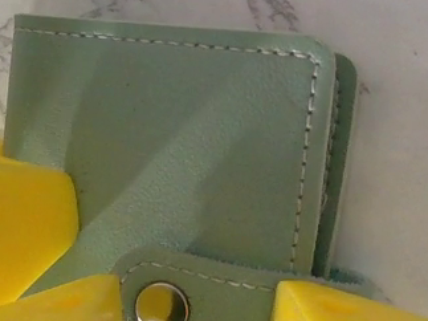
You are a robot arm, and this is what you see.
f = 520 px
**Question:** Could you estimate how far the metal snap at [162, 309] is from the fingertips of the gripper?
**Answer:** 9 mm

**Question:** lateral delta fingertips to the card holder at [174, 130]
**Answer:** Left: 5 mm

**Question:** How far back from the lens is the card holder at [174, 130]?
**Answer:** 98 mm

